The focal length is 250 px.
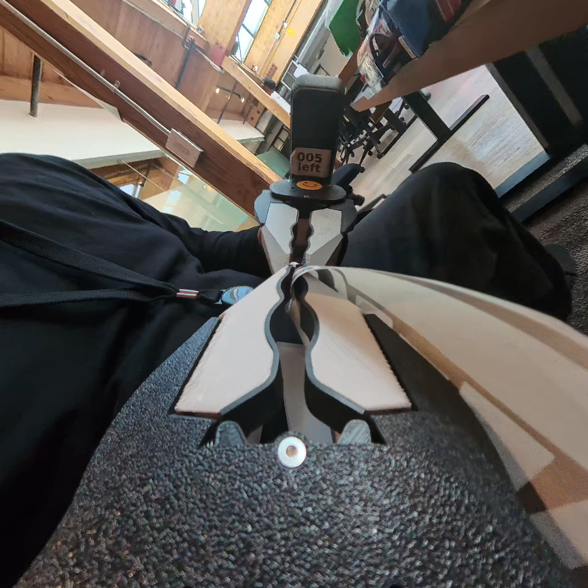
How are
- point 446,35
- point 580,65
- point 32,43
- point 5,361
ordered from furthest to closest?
point 32,43
point 580,65
point 446,35
point 5,361

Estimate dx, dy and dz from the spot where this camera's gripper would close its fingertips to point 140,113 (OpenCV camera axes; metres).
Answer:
(-0.568, -0.651, 0.758)

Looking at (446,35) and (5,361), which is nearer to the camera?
(5,361)

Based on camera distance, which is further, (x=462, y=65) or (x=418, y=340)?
(x=462, y=65)

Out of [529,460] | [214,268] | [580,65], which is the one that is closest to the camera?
[529,460]

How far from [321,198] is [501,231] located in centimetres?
27.0

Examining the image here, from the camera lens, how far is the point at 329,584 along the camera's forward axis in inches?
1.44

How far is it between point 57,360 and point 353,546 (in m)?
0.204

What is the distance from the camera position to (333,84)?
0.625 feet

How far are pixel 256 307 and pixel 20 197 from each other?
290mm

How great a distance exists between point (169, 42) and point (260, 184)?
4986 millimetres

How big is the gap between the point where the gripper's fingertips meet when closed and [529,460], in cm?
12.2

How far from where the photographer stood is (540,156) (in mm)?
891

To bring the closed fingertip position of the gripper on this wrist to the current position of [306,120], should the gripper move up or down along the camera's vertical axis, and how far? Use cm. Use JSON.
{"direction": "up", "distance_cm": 13.3}

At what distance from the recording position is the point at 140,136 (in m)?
3.448

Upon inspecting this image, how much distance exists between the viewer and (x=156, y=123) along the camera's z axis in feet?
2.932

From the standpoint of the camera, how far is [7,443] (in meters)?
0.130

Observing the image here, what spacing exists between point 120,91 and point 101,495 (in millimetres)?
1280

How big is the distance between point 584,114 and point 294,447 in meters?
1.123

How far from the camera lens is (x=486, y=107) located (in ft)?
4.929

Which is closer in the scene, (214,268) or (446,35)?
(446,35)

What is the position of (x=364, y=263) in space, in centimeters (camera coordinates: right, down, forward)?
(10.6, -4.6, 36.7)

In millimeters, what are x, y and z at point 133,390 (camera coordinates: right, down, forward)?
(-111, 67, 170)

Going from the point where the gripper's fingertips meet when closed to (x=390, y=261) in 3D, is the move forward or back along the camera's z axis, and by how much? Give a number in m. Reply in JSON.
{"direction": "forward", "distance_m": 0.189}

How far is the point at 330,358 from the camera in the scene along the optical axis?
78 millimetres

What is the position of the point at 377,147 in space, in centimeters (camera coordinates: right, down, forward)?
(102.3, -179.1, 301.4)

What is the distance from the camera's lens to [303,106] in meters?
0.201
